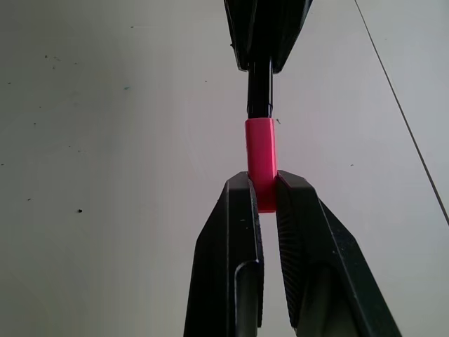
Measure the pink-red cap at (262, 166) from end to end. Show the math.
True size ≈ 3.3 cm
Opposite edges: (259, 118), (265, 212)
Apparent size = sqrt((265 - 259)^2 + (212 - 118)^2) = 94 px
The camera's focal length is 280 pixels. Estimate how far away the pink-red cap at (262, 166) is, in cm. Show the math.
Depth = focal length * true size / apparent size = 280 * 3.3 / 94 = 9.8 cm
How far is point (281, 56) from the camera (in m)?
0.10
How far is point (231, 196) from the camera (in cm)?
7.6
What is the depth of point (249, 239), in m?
0.06
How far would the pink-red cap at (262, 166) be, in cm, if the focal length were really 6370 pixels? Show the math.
Depth = focal length * true size / apparent size = 6370 * 3.3 / 94 = 223.6 cm
